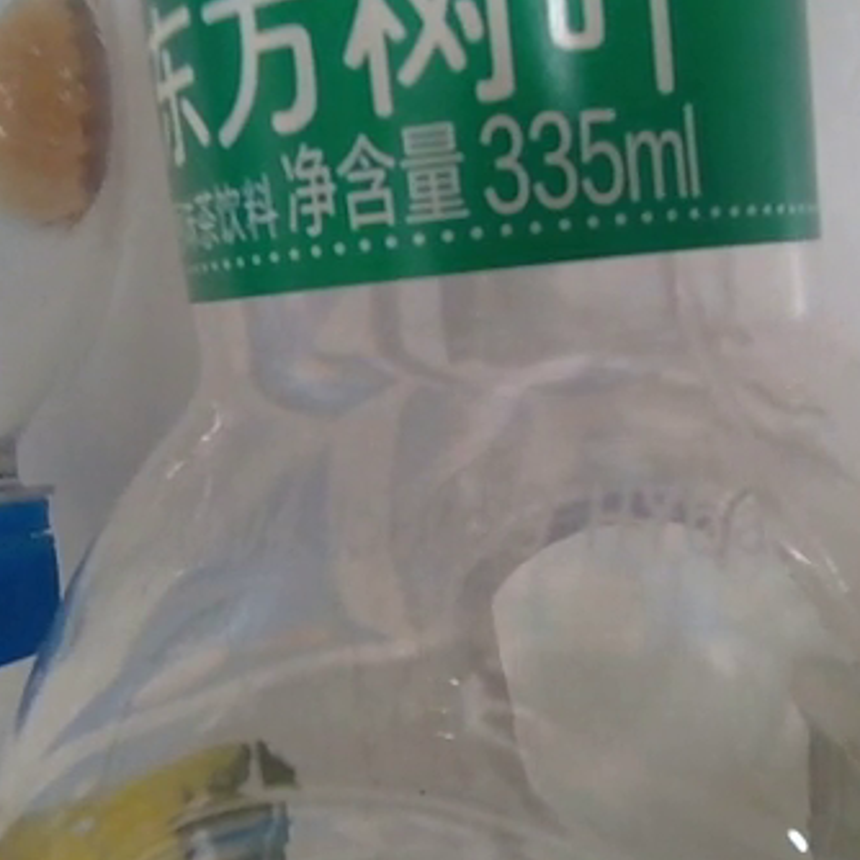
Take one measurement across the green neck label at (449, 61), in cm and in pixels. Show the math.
Physical size: about 5.5 cm
Opposite edges: (157, 92), (805, 24)
Size in the image = sqrt((805 - 157)^2 + (92 - 24)^2) = 652 px
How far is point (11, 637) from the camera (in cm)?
10.4
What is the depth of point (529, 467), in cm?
8.4
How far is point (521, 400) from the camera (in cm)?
8.6
